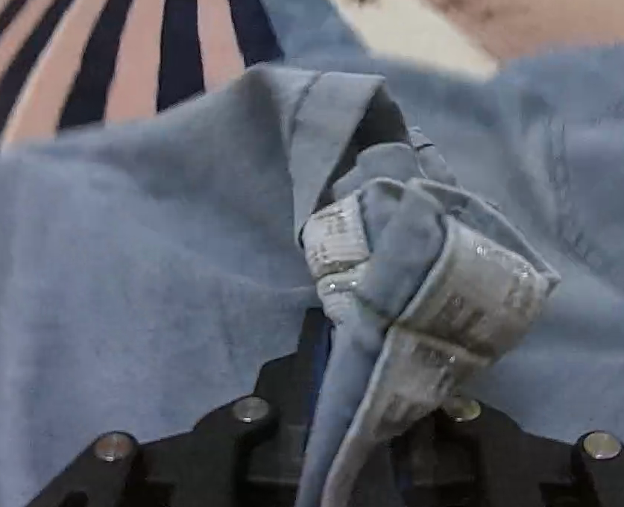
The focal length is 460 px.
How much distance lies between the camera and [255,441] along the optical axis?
3.03 inches

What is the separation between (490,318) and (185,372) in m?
0.090

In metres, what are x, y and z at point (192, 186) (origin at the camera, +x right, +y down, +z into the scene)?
(-0.043, -0.023, 0.158)

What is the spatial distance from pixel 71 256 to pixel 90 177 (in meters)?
0.036

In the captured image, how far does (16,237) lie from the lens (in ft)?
0.444

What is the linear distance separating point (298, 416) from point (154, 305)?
6.9 cm

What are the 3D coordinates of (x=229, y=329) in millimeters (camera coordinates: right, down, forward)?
(-25, 23, 133)

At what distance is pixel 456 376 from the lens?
7.3 centimetres

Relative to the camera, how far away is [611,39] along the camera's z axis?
0.241m

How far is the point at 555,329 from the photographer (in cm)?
14.7

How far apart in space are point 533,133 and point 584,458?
16.4cm

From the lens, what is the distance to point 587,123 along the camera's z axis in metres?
0.187

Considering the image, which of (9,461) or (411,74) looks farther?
(411,74)

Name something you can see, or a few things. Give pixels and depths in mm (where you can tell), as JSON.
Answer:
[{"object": "bunched leg hems", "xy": [438, 268]}, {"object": "striped blanket", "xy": [125, 0], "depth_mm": 382}]

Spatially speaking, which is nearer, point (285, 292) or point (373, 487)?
point (373, 487)

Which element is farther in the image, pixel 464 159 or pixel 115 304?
pixel 464 159

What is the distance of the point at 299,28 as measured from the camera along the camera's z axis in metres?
0.348

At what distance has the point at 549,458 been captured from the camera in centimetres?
6.7
